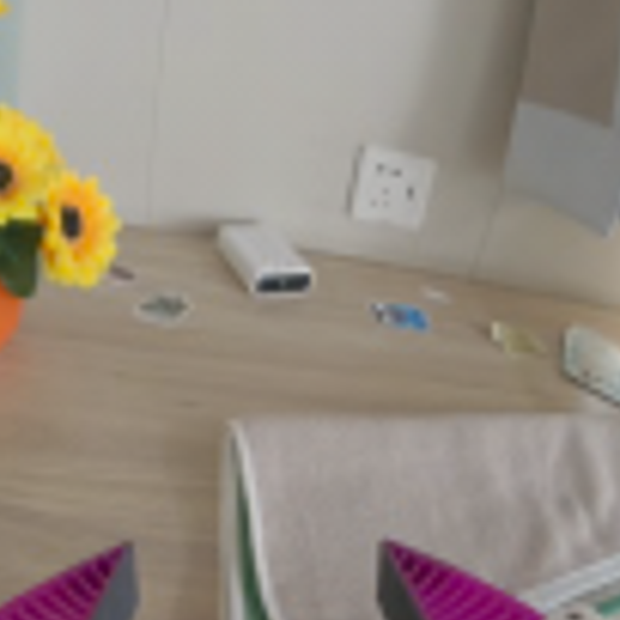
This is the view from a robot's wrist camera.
pixel [483, 428] camera range - 14.5 in.
lens-to-pixel [173, 592] distance - 9.5 in.
farthest of pixel [215, 15] and pixel [385, 404] - Pixel [215, 15].
Euclidean pixel [483, 428]–pixel [385, 404] - 3.3 in.
camera-to-pixel [428, 537] distance - 11.2 in.
viewer distance to pixel [57, 3] - 18.0 in.
pixel [209, 94] depth from viewpoint - 21.1 in.
